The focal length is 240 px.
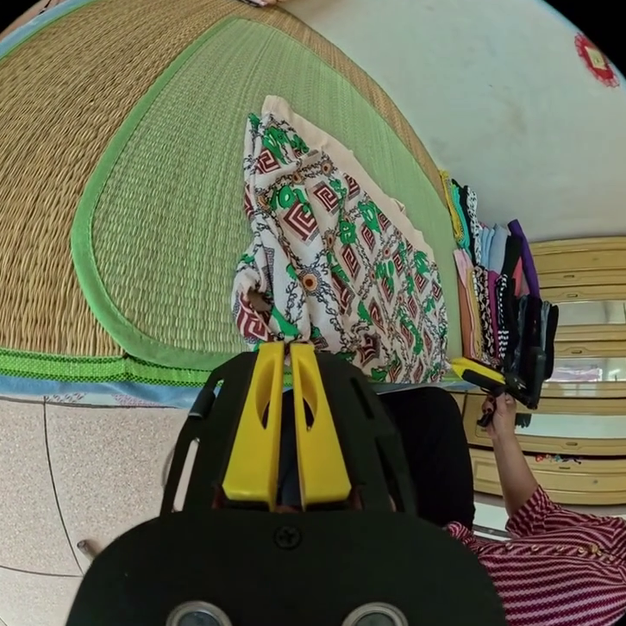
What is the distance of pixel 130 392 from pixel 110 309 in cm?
7.7

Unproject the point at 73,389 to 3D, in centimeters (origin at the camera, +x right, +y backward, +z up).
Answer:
(-20.0, -13.2, -5.5)

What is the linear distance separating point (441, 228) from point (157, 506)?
158.3cm

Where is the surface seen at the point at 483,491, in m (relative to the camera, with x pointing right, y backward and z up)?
(1.474, -1.361, -1.379)

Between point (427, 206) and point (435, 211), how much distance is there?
0.394ft

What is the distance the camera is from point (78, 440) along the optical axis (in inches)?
18.04

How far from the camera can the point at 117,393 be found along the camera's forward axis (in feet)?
0.549

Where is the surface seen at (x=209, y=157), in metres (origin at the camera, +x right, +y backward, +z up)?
(-0.111, -0.232, 0.182)

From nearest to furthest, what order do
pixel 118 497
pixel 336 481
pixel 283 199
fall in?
1. pixel 336 481
2. pixel 283 199
3. pixel 118 497

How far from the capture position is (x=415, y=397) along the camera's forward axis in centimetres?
47.2

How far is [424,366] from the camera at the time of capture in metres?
0.513

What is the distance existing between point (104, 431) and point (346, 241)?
875mm

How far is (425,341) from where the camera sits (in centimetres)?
53.2

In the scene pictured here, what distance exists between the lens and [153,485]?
1.937ft

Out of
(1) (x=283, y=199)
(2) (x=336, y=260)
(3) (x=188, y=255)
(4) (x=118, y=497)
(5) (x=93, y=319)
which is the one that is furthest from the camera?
(4) (x=118, y=497)

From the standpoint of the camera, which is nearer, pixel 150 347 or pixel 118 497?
pixel 150 347

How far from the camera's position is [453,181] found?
119.3 centimetres

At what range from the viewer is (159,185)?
0.608 feet

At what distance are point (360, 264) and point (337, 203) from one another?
3.87 inches

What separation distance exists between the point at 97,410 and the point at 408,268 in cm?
98.0

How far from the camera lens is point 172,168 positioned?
196mm

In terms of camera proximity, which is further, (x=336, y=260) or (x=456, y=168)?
(x=456, y=168)

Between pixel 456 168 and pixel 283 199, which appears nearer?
pixel 283 199
